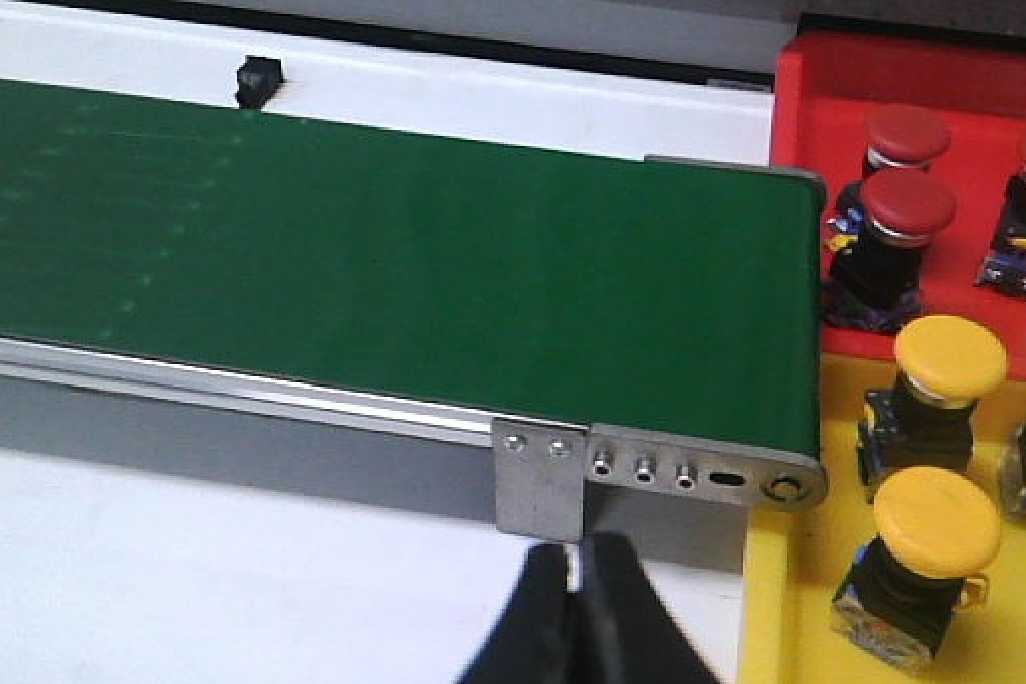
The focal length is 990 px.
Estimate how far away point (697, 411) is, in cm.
34.0
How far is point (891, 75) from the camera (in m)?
0.57
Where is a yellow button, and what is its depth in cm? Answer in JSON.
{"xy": [935, 521], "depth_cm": 30.5}
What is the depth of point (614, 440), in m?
0.33
